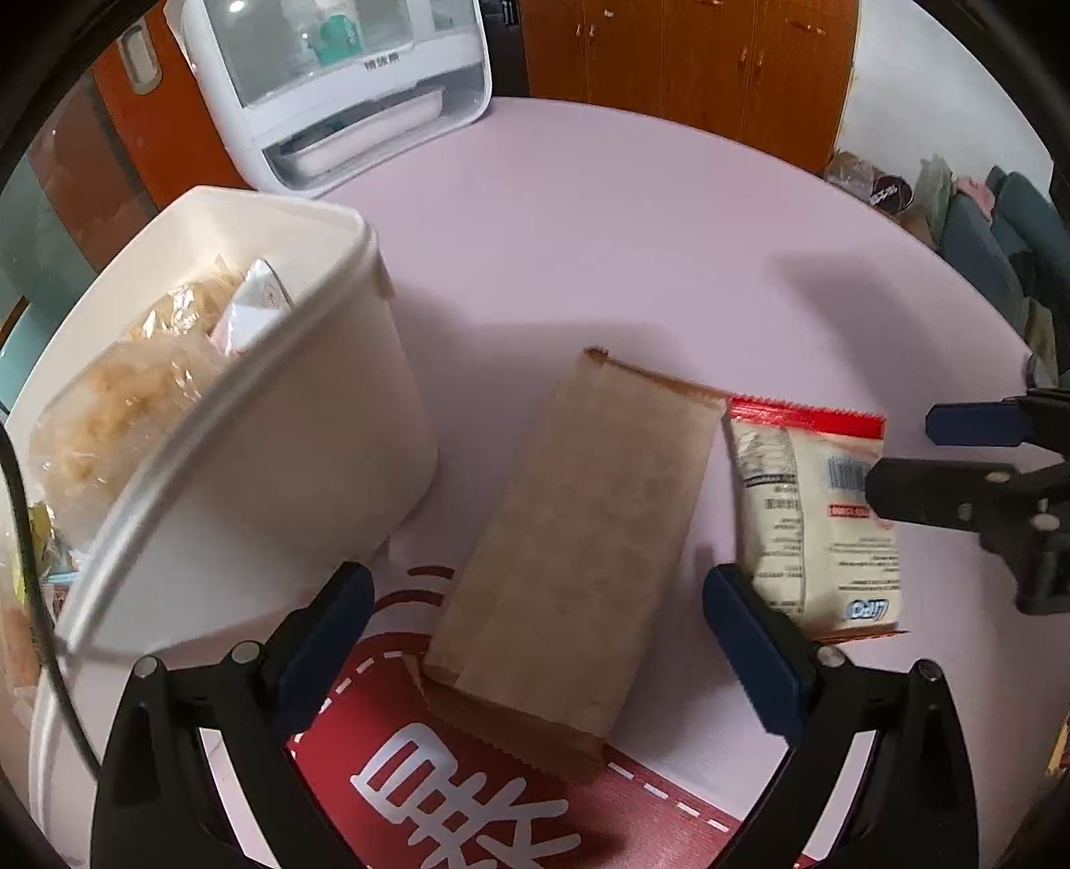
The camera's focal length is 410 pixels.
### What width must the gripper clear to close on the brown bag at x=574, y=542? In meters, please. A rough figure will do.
Maybe 0.05m.

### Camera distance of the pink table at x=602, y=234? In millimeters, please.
It's 197mm away.

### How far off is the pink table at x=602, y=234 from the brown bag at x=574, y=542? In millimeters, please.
Approximately 168mm.

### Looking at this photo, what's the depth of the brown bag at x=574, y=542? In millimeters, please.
Its depth is about 110mm.

